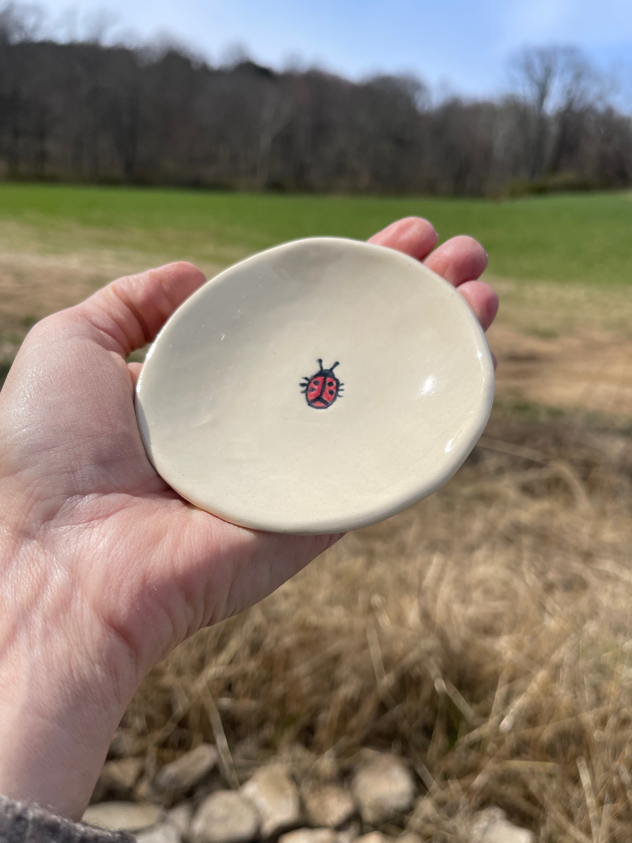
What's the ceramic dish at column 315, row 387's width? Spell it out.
Ten centimetres
